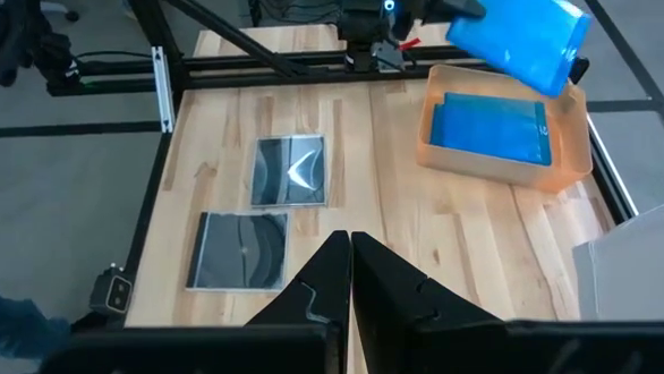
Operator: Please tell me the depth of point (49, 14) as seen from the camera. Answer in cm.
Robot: 220.3 cm.
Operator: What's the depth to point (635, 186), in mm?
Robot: 1534 mm.
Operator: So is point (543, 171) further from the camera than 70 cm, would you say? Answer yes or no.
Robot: No.
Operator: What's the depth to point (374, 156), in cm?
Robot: 64.0 cm.
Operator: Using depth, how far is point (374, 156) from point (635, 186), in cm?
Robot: 147.0 cm.
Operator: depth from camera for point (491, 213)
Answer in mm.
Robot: 579 mm.
